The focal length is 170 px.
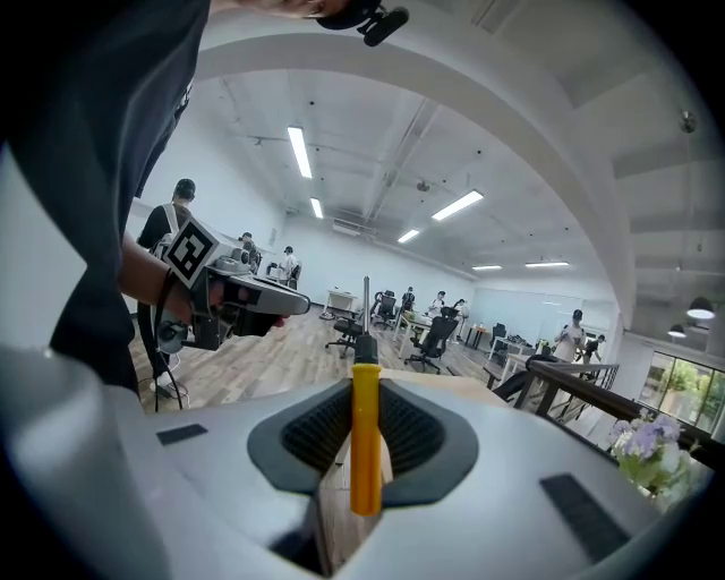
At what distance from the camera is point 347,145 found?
2398 millimetres

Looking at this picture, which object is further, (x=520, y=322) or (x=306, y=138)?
(x=520, y=322)

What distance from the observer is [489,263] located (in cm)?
569.2

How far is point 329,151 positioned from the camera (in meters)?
2.622

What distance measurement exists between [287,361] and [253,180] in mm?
3879

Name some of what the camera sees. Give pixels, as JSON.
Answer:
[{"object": "screwdriver", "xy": [366, 436]}]

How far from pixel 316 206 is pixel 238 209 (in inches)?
72.23

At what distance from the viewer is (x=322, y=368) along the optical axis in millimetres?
2085

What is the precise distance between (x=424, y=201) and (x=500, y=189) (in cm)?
177.6

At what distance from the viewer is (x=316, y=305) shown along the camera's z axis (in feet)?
18.314

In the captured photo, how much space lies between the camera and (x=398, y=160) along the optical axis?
2491 millimetres

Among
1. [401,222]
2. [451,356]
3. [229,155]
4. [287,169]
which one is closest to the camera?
[229,155]

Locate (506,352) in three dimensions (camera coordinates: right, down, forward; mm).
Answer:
(4408, 1892, 4316)

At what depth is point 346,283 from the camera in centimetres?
565.5

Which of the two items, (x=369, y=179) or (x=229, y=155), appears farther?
(x=369, y=179)

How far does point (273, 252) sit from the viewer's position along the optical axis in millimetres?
5241

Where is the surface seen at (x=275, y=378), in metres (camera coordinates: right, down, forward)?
(-0.955, 0.909, 1.566)

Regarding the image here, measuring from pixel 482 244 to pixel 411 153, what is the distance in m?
4.380
